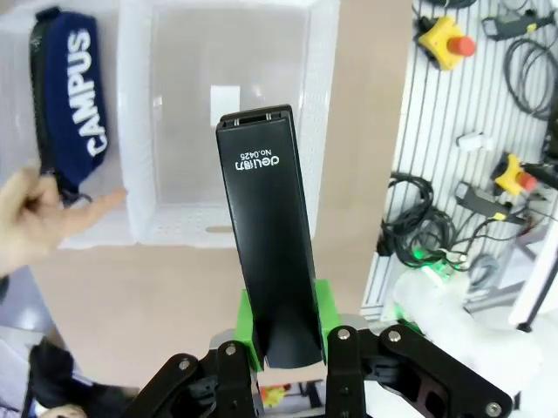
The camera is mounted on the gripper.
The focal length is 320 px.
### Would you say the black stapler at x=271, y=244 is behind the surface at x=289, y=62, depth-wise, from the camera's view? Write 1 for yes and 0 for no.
0

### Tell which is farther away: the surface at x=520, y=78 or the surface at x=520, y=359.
The surface at x=520, y=78.

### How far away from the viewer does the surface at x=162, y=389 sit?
Roughly 0.089 meters.

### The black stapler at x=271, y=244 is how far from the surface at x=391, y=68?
Roughly 0.363 meters.

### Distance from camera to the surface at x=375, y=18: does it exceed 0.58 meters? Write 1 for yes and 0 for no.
0

